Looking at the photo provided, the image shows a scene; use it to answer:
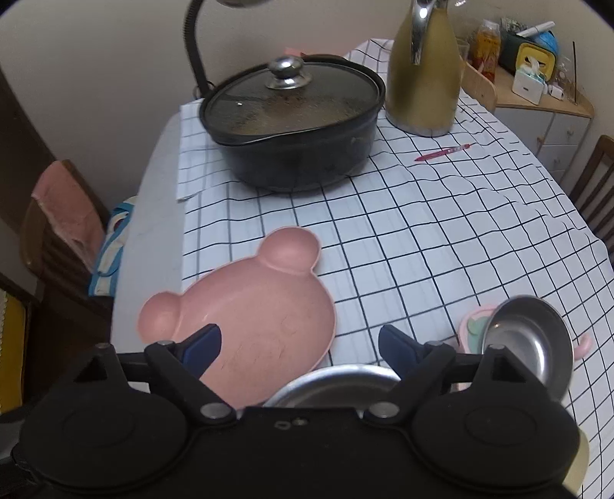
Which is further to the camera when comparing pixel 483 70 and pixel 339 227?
pixel 483 70

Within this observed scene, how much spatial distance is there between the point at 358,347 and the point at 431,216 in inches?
8.10

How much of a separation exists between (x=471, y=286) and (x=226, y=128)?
35.6 centimetres

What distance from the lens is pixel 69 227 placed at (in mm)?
648

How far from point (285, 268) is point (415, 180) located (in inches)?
9.49

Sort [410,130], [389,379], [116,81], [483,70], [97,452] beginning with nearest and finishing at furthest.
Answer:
[97,452] < [389,379] < [410,130] < [483,70] < [116,81]

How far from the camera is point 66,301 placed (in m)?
0.555

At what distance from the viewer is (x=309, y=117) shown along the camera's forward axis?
0.996ft

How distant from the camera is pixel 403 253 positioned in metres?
0.337

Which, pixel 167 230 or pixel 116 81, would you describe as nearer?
pixel 167 230

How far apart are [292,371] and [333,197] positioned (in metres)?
0.242

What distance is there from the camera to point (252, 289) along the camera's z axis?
1.054 ft

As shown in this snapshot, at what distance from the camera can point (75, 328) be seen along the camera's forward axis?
23.60 inches

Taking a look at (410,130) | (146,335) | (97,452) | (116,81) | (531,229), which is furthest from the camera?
(116,81)

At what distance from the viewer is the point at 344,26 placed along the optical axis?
56.7 cm

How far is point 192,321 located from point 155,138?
69.7 centimetres

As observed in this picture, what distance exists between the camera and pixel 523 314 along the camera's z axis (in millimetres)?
222

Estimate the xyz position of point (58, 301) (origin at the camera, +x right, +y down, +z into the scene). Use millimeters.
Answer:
(-620, 102, 533)

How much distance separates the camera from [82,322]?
0.619 m

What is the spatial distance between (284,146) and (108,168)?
79.5 cm

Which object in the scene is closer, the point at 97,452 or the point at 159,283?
the point at 97,452

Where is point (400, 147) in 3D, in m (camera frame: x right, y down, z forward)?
(0.168, -0.193, 0.440)

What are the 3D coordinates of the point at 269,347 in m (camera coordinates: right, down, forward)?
(-0.033, 0.090, 0.292)
